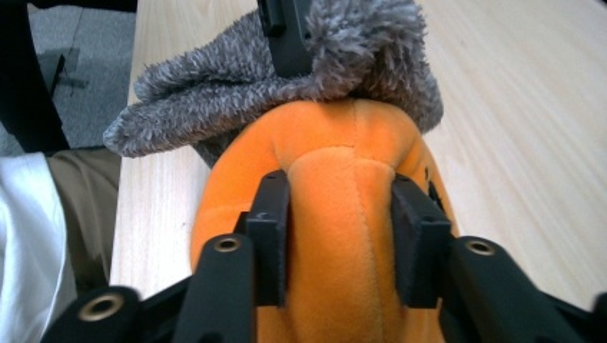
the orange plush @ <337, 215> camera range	0.081 m
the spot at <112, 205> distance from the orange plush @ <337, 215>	0.283 m
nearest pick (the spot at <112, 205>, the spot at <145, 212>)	The spot at <145, 212>
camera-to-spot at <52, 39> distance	1.251 m
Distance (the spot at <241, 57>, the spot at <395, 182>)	0.071 m
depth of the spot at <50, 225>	0.262 m
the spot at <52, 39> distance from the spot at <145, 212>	1.498 m
